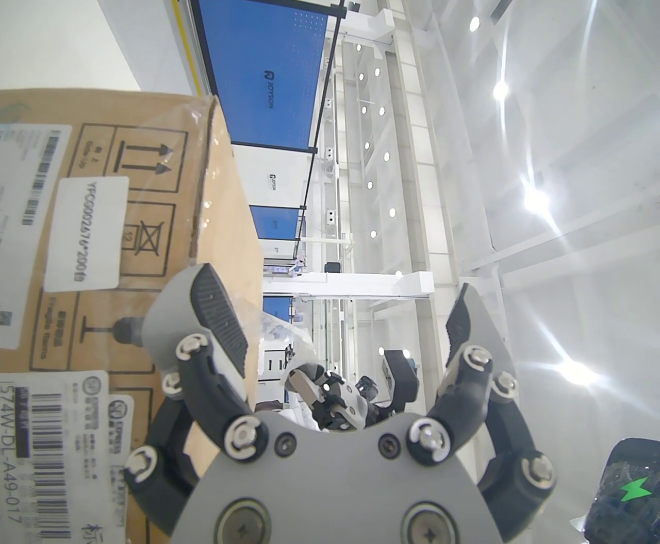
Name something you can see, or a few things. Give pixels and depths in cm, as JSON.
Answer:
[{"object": "labels", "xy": [85, 232], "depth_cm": 13.3}]

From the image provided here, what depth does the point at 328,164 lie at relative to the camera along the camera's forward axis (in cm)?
665.0

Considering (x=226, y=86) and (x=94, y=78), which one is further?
(x=226, y=86)

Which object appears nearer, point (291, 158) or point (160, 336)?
point (160, 336)

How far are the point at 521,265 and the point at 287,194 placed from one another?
342.7cm

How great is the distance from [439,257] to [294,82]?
12.110 ft

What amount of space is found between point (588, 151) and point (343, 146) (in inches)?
225.13

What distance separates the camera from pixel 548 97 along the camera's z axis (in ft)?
9.435

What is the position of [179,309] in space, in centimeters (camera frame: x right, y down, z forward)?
(-5.7, 1.4, 8.8)

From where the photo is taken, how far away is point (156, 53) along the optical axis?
136.7 centimetres

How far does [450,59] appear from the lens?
14.580 ft

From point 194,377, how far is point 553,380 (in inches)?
159.58

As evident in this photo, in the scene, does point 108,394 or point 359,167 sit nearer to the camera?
point 108,394

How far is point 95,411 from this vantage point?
0.118 m

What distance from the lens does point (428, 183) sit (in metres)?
4.822

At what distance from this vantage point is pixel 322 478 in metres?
0.053

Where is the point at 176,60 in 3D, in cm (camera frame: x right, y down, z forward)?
(-114.1, -150.3, 163.6)

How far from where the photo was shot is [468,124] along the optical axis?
4147 millimetres
